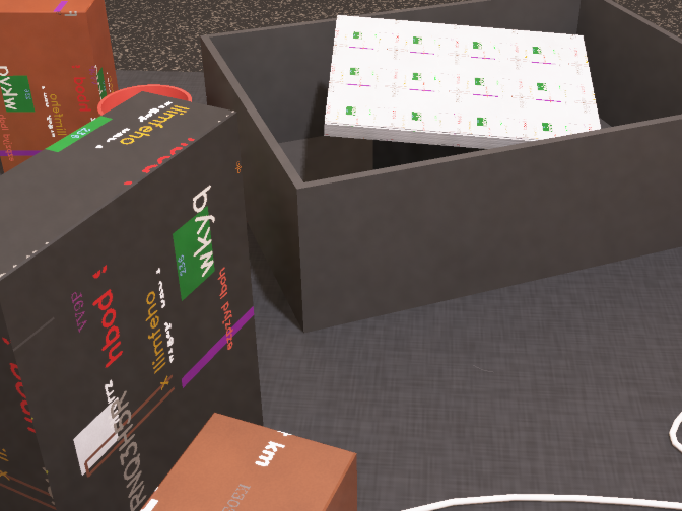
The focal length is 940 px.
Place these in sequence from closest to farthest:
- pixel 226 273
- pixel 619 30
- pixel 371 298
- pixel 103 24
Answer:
pixel 226 273, pixel 371 298, pixel 103 24, pixel 619 30

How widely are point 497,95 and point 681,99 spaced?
0.637ft

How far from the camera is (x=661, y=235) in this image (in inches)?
29.58

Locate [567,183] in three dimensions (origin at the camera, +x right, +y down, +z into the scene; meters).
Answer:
(0.168, -0.054, 0.689)

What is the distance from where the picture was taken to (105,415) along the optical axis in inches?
17.07

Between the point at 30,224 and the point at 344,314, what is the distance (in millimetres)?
332

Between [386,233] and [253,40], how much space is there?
296 millimetres

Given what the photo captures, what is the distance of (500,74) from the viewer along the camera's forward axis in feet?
2.551

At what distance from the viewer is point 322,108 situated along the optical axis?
36.33 inches

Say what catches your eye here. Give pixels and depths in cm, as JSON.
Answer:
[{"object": "box", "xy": [41, 69], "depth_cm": 82.0}, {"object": "book", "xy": [456, 84], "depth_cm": 76.5}]

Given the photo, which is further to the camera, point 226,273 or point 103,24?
point 103,24

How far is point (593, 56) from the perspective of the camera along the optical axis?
3.131 ft

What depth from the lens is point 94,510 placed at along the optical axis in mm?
445

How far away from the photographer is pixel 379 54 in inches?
31.02

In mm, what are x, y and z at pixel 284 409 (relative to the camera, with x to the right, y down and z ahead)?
(-37, 101, 614)

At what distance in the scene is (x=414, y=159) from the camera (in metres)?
0.769

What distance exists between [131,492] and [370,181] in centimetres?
26.3

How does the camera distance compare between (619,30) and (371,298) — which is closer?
(371,298)
